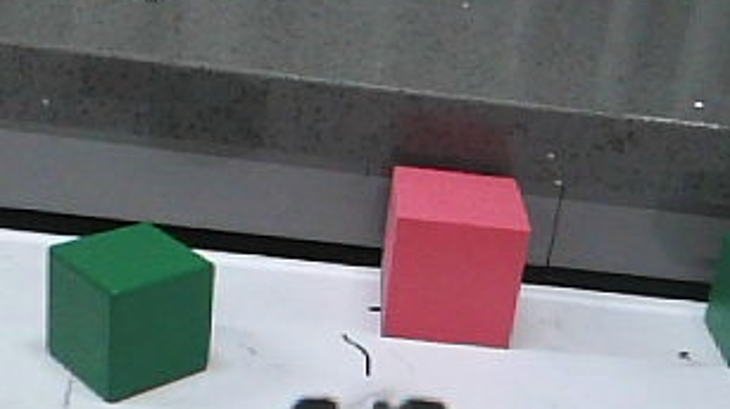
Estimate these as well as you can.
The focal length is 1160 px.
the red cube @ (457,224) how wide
Around 6.1 centimeters across.
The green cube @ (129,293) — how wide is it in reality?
Something like 6.4 centimeters.
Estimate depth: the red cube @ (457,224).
Roughly 50.4 centimeters.
